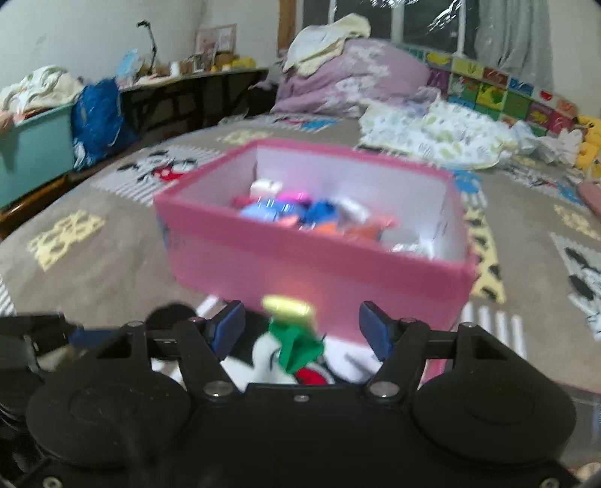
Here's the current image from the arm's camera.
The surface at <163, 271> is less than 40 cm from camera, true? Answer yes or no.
yes
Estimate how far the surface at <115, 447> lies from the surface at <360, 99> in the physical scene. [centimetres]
122.3 cm
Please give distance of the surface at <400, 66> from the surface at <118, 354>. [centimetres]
144.5 cm
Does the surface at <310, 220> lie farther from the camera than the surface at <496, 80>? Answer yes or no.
no
